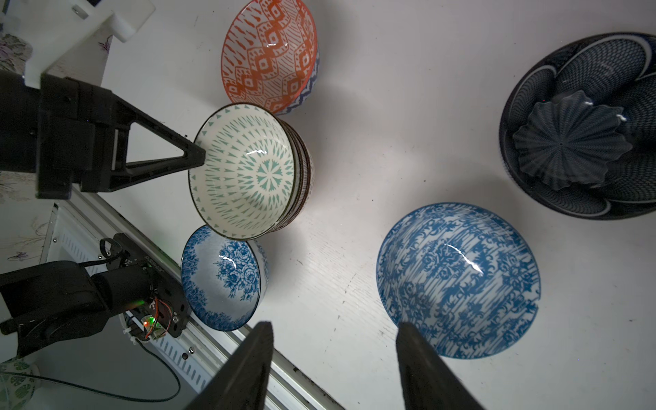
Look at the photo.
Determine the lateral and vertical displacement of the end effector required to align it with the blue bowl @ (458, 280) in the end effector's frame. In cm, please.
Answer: To center the blue bowl @ (458, 280) on the tool axis, the gripper moves 12.3 centimetres right and 7.3 centimetres down.
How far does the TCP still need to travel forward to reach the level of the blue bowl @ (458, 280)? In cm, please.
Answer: I'd say 10.6 centimetres.
